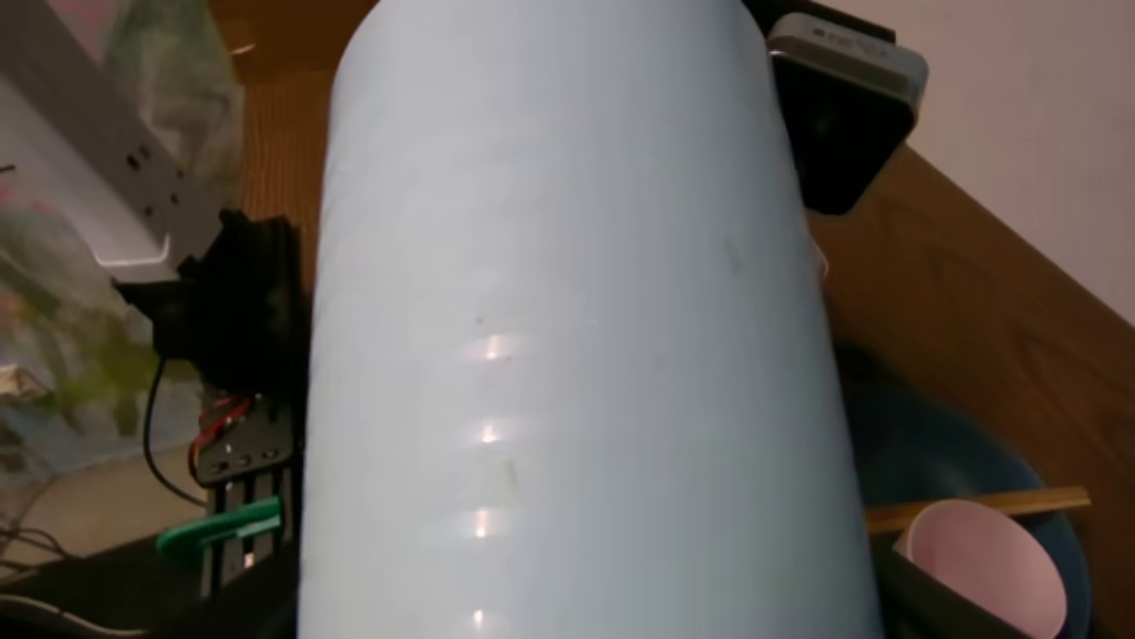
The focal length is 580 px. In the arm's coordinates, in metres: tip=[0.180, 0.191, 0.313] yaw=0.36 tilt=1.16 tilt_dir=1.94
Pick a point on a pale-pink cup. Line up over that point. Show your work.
Pale-pink cup: at (963, 542)
Going straight down, the gripper lands at: (560, 528)
Error right in the picture ≈ 0.226 m
Error up in the picture ≈ 0.087 m (as if seen from straight overhead; perspective puts the point's pixel below the landing spot)
Picture right, in the arm's axes = (cos(yaw), sin(yaw)) = (cos(0.36), sin(0.36)) = (0.936, 0.352)
Picture up, in the arm's axes = (-sin(yaw), cos(yaw)) = (-0.352, 0.936)
Move = error right · picture right + error up · picture up = 0.226 · (0.936, 0.352) + 0.087 · (-0.352, 0.936) = (0.181, 0.161) m
Goal = tip + move = (0.180, 0.191) + (0.181, 0.161) = (0.361, 0.352) m
Distance to move = √(0.181² + 0.161²) = 0.242 m
Already lined up (within 0.02 m)? 0.242 ≥ 0.02, so no
